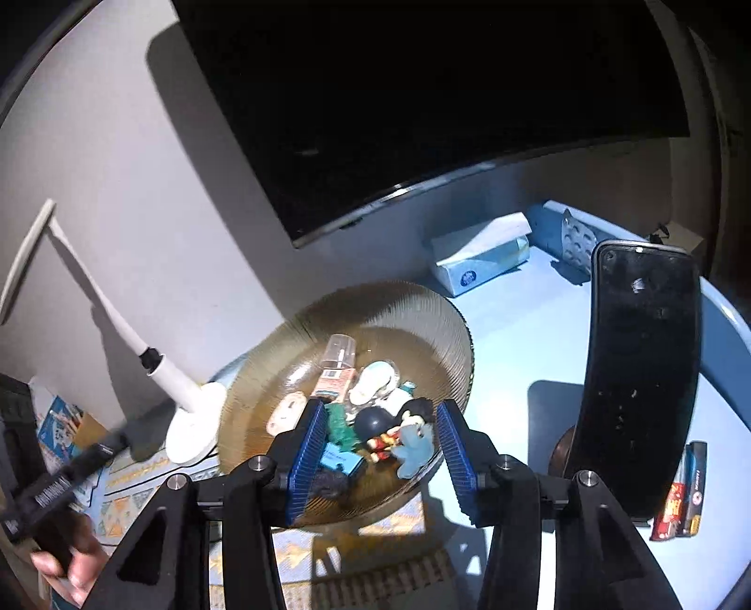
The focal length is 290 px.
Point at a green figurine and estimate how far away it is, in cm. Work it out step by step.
Location: (342, 435)
Opposite edges: (328, 403), (348, 451)
Size in pixels = √((348 − 328)² + (451 − 403)²) = 52 px
Physical size ≈ 4.9 cm
Distance from the camera = focal length × physical size / size in pixels = 290 × 4.9 / 52 = 27.3 cm
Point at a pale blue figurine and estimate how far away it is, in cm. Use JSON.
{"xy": [416, 450], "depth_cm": 19.7}
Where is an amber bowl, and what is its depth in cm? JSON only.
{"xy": [402, 323], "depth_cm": 33.7}
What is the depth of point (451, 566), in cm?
15.8
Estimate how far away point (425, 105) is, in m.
0.21
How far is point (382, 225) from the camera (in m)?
0.39
